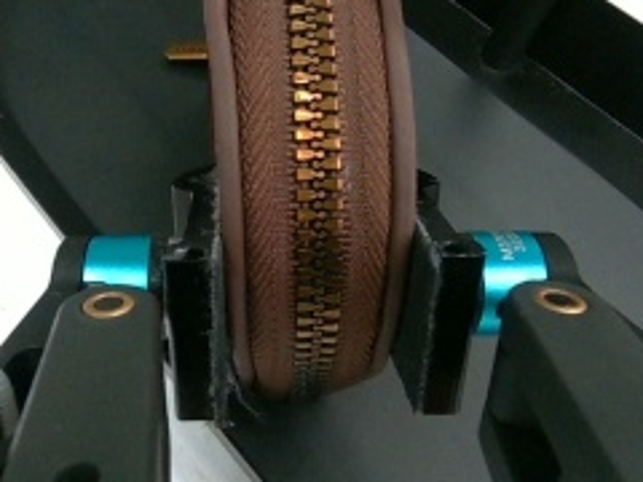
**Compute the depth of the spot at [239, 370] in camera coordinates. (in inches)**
4.0 in

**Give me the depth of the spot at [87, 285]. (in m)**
0.083 m

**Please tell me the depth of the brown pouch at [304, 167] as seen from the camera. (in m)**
0.089 m

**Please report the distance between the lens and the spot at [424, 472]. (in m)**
0.135 m

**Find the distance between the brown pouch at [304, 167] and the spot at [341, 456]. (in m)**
0.076 m

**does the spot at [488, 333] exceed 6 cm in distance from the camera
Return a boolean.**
true

